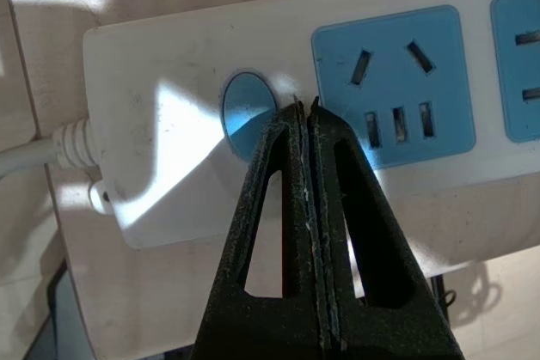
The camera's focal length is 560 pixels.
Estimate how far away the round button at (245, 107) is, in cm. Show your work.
True size: about 1.6 cm
Edge pixels: (228, 141), (262, 77)
Size in pixels = sqrt((262 - 228)^2 + (141 - 77)^2) = 72 px
Depth = focal length * true size / size in pixels = 560 * 1.6 / 72 = 12.4 cm
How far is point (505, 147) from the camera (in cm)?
12.7
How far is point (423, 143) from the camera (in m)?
0.125
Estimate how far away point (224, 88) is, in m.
0.123
